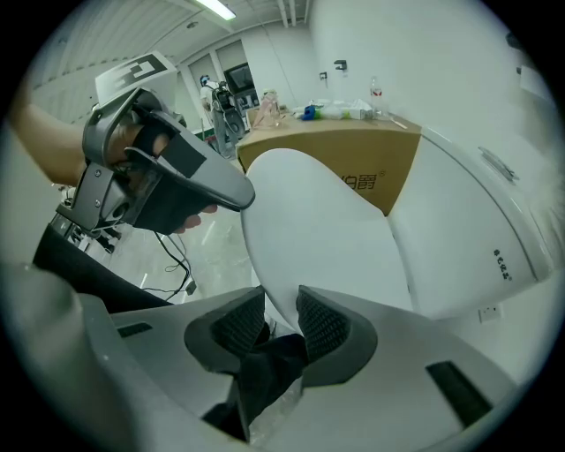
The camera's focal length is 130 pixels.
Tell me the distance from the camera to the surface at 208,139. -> About 91.9 inches
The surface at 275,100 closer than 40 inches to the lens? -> Yes
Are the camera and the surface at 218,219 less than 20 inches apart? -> No
